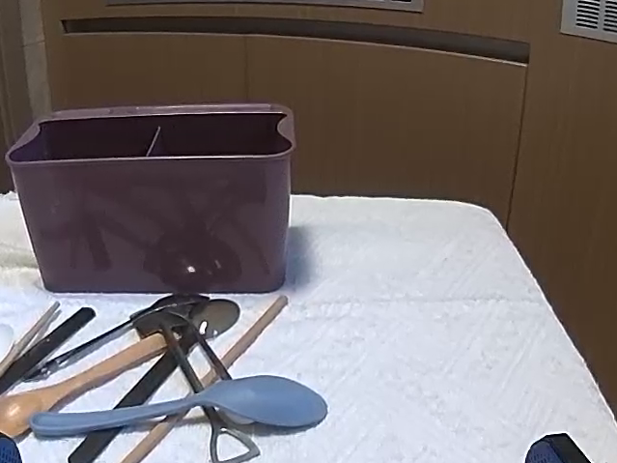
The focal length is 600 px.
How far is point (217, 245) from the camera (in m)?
0.400
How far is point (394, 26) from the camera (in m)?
0.806
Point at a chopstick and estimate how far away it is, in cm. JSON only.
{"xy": [148, 443], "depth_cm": 29.2}
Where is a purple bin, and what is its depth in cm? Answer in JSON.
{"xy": [136, 199], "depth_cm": 38.0}
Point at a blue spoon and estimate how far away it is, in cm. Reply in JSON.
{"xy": [260, 399], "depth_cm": 30.1}
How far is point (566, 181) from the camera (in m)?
0.771
